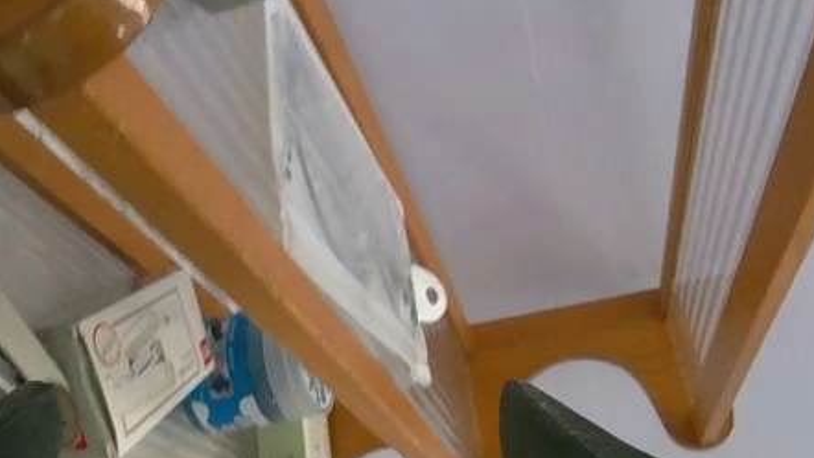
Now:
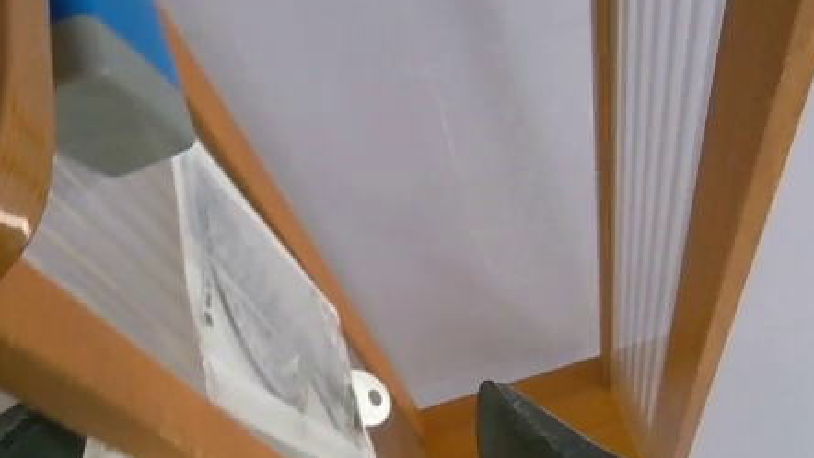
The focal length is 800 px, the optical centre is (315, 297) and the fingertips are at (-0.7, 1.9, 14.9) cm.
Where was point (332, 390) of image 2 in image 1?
[394, 277]
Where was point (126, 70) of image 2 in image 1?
out of view
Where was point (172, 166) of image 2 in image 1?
[264, 20]
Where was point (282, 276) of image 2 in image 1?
[356, 155]
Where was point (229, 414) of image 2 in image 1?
[301, 269]
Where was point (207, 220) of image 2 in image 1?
[293, 81]
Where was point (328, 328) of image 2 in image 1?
[394, 217]
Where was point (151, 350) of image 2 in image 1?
[236, 183]
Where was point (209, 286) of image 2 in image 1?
[290, 141]
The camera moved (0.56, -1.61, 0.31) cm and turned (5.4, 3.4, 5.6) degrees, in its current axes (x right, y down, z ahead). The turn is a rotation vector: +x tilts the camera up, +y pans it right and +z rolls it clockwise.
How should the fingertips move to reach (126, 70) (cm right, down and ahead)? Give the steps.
Same point in image 1: out of view, so can't triangulate
Depth ≈ 13.4 cm
Right of the camera = (x − centre x) × depth / focal length = (126 − 315) × 13.4 / 800 = -3.2 cm
Down from the camera = (y − centre y) × depth / focal length = (70 − 297) × 13.4 / 800 = -3.8 cm
Offset = (right, down, depth) − fingertips = (-3.2, -3.8, 13.4) − (-0.7, 1.9, 14.9) = (-2.5, -5.7, -1.5) cm
Between the fingers? no
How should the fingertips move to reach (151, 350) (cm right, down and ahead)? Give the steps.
Same point in image 1: (236, 183)
Lens distortion: small
With the camera's turn undone = (236, 183) rotated by (-5.4, -3.4, -5.6) degrees = (182, 269)
Parallax in y = 269 − 350 = -81 px
Pixels from centre = 269 − 297 = -28 px
Depth = (focal length × move down − pixels from centre × move ahead) / parallax = (800 × (-1.61) − (-28) × 0.31) / (-81) = (-1288 − (-8.68)) / (-81) = -1279.32 / (-81) = 15.8 cm
Right of the camera = (x − centre x) × depth / focal length = (151 − 315) × 15.8 / 800 = -3.2 cm
Down from the camera = (y − centre y) × depth / focal length = (350 − 297) × 15.8 / 800 = 1.0 cm
Offset = (right, down, depth) − fingertips = (-3.2, 1.0, 15.8) − (-0.7, 1.9, 14.9) = (-2.5, -0.9, 0.9) cm
Between the fingers? maybe
